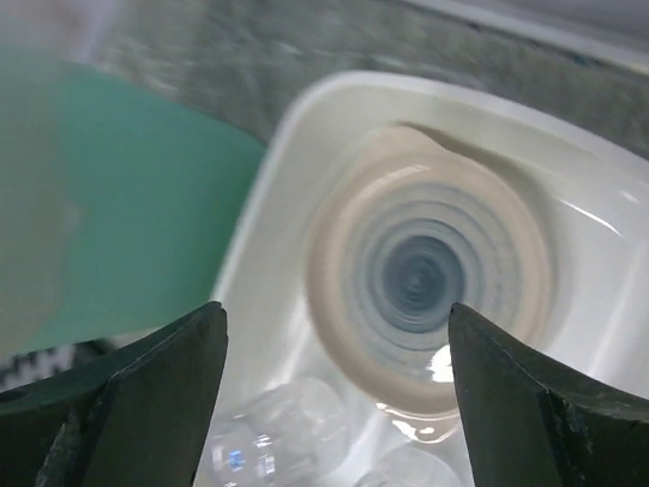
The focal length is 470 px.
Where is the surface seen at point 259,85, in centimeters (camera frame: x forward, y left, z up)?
(44.5, 6.0, 14.7)

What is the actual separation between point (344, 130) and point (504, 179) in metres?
0.12

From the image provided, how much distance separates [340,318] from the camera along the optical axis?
14.73 inches

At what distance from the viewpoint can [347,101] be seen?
31.0 cm

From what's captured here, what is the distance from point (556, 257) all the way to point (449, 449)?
15.6 cm

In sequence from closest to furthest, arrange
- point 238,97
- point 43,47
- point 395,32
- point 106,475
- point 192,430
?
point 106,475, point 192,430, point 43,47, point 395,32, point 238,97

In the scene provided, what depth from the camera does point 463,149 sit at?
1.006ft

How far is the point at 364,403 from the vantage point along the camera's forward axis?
0.37 metres

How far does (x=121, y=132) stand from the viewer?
30.2 cm

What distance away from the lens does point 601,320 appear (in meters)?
0.28

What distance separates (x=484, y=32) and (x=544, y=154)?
125mm

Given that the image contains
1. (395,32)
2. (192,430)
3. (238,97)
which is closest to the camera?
(192,430)

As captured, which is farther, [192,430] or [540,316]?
[540,316]

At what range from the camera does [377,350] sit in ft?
1.17

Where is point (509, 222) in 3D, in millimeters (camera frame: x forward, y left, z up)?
(300, -120, 14)

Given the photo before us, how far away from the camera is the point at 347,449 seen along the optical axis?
378mm

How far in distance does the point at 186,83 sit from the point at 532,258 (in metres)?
0.39

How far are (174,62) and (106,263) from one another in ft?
0.94

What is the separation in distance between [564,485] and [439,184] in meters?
0.28

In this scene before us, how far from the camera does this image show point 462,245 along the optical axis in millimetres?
320

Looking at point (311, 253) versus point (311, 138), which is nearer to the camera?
point (311, 138)

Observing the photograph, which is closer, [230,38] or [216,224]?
[216,224]

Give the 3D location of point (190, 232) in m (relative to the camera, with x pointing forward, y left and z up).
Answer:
(0.361, 0.101, 0.008)
